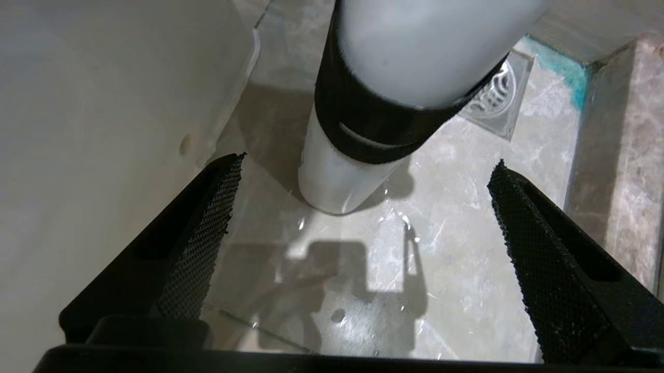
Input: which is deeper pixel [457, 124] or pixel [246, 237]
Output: Pixel [457, 124].
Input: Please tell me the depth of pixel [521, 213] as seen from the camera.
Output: 10.0 cm.
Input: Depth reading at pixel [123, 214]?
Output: 20.0 cm.
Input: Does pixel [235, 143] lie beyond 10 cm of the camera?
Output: Yep.
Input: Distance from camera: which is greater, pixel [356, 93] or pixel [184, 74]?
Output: Pixel [184, 74].
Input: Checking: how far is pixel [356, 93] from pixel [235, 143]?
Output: 19.5 cm.
